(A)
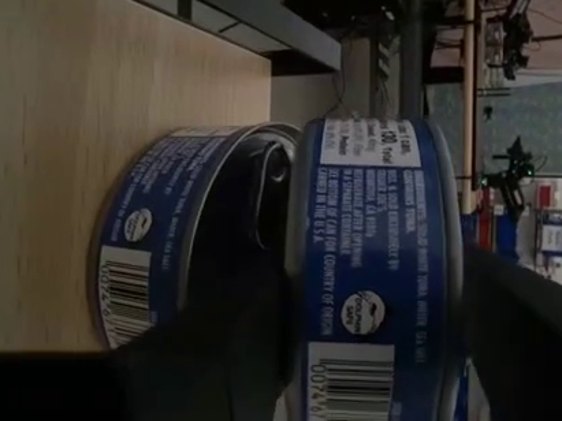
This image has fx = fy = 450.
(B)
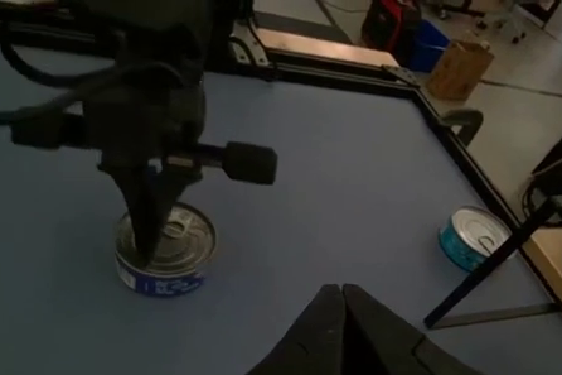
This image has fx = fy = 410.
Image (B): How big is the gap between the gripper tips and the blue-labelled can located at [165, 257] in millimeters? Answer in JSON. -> {"answer_mm": 261}
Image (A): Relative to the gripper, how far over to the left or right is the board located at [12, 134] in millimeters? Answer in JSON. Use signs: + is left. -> {"left_mm": 79}
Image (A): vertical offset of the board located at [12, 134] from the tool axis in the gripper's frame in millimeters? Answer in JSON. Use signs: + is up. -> {"up_mm": 31}
